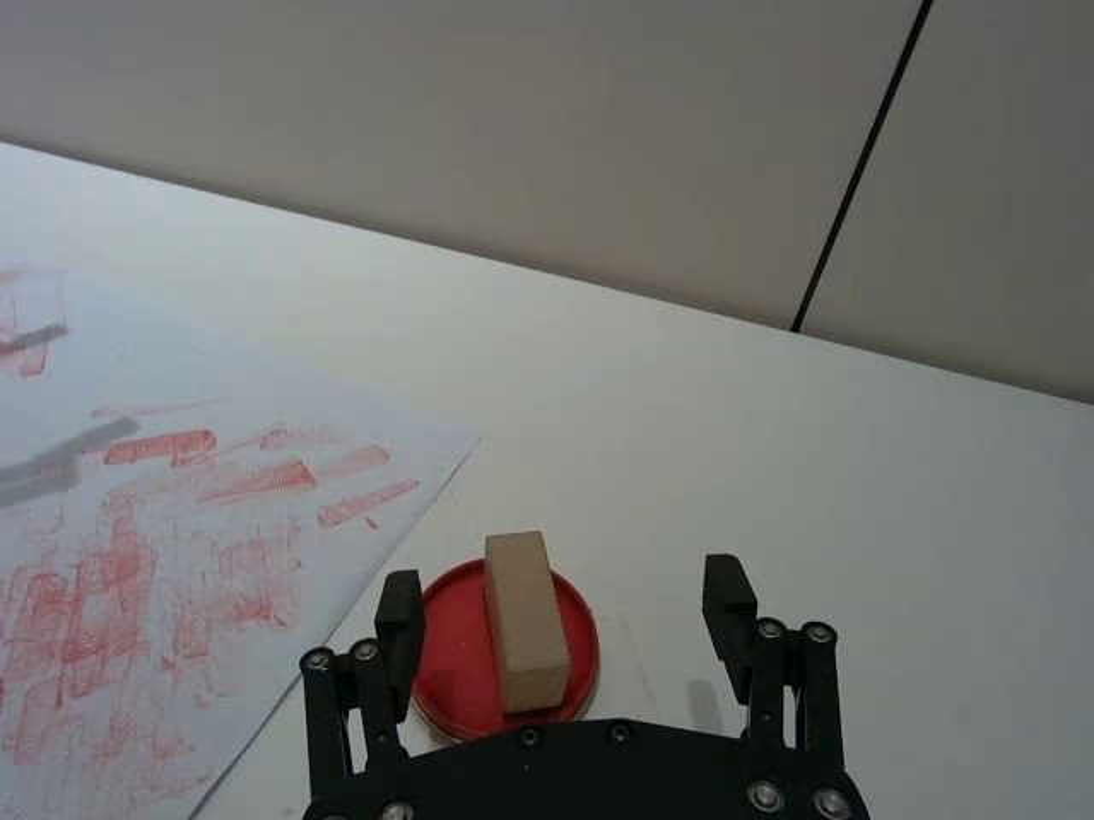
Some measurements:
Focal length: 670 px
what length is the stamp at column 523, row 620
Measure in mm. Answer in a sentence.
In real life, the stamp at column 523, row 620 is about 50 millimetres long.
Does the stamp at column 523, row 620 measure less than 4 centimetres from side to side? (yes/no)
yes
